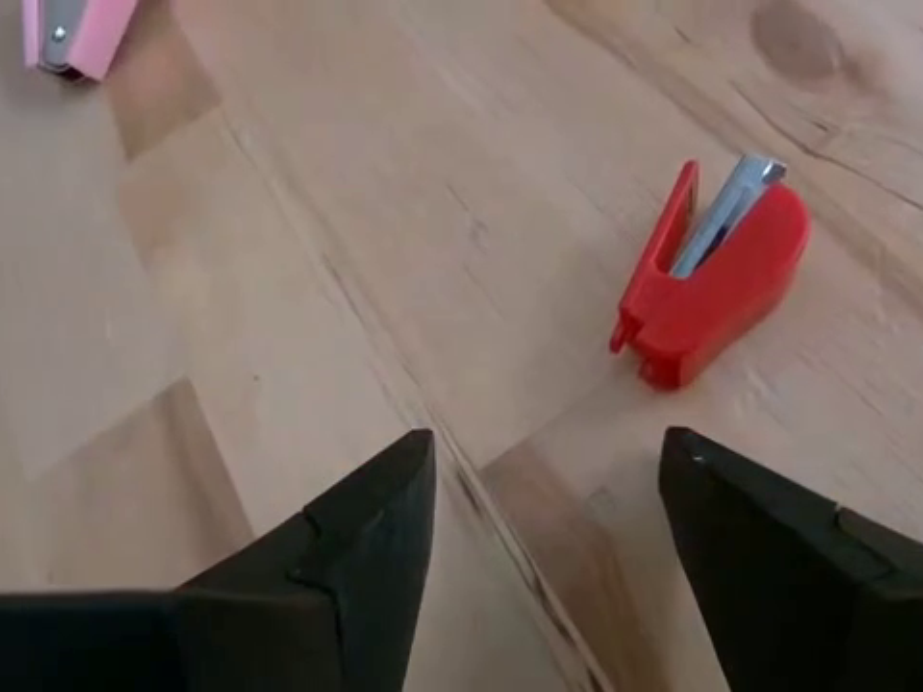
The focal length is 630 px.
In which direction, rightward or leftward from the camera, would a sideways sweep of the pink stapler remover seen at x=72, y=58 bring it into contact with the small red stapler remover seen at x=708, y=287?
(A) leftward
(B) rightward
-> B
Reading the camera's view from left to right, is the gripper reached after the pink stapler remover seen at x=72, y=58?
(A) yes
(B) no
-> A
If the two were slid sideways, each keeping its distance from the camera, until they overlapped in the picture, which of the small red stapler remover seen at x=708, y=287 or the pink stapler remover seen at x=72, y=58 would be on top?
(A) the small red stapler remover
(B) the pink stapler remover
-> A
